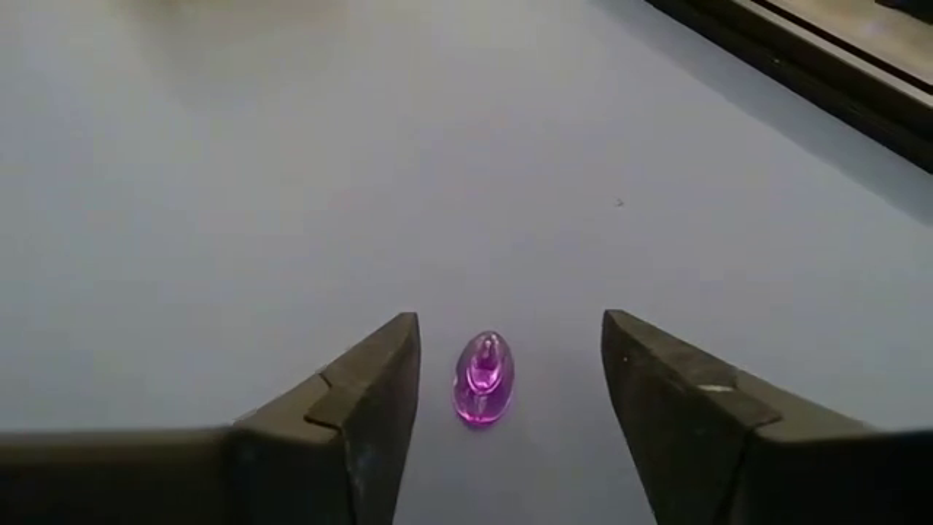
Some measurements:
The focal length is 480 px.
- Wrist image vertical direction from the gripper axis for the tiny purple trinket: Down.
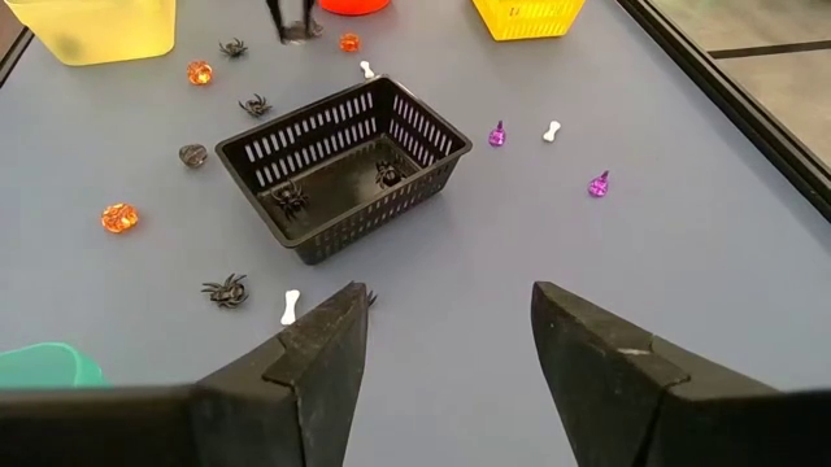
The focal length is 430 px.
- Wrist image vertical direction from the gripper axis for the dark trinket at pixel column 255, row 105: Up.
